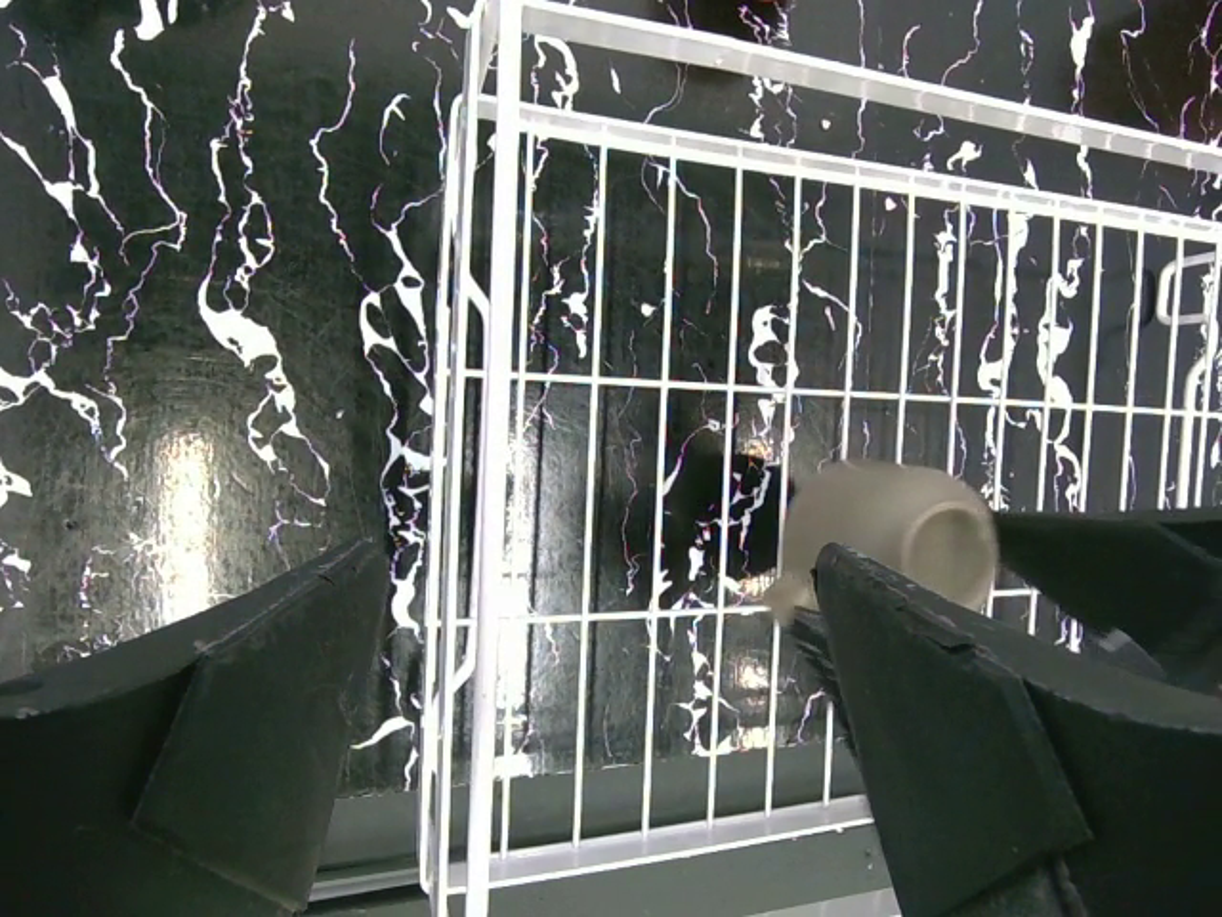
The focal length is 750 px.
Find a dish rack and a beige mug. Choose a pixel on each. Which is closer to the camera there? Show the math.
Dish rack: pixel (493, 392), depth ≈ 16.0 cm
Beige mug: pixel (909, 516), depth ≈ 24.4 cm
Comparison: 16.0 < 24.4
Answer: dish rack
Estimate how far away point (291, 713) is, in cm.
10.3
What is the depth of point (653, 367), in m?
0.32
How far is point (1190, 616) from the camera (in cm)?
21.8
